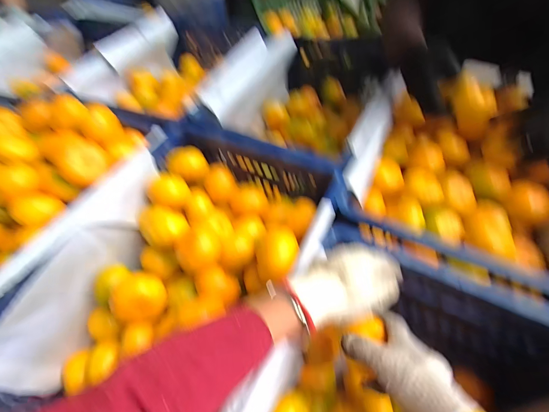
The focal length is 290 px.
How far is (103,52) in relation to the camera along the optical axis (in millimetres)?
770

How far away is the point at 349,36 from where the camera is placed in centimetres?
110.7

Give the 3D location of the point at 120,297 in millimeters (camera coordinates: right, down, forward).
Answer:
(-226, 135, 430)

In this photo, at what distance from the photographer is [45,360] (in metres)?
0.468

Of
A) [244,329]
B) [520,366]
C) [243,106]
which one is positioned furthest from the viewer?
[243,106]

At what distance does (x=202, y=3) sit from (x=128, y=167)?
3.214 ft

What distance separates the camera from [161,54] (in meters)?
0.952

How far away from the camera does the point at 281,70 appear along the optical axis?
86.0cm

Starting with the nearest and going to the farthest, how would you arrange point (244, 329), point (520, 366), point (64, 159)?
1. point (244, 329)
2. point (520, 366)
3. point (64, 159)

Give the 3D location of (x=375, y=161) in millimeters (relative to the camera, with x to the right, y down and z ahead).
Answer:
(194, -85, 564)

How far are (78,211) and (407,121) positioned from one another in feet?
2.243

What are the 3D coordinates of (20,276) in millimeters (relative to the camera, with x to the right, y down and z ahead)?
(-338, 95, 390)

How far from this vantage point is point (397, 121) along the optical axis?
2.218ft

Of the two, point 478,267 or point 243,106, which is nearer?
point 478,267

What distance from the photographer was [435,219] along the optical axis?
511 millimetres

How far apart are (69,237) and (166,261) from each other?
0.489 feet

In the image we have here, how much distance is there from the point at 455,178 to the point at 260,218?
1.267ft

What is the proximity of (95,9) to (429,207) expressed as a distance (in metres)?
1.444

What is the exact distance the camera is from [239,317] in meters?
0.247

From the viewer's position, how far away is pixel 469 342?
17.08 inches

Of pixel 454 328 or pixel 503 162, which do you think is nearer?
pixel 454 328

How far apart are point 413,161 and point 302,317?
0.477 m

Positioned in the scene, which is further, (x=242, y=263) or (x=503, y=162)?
(x=503, y=162)
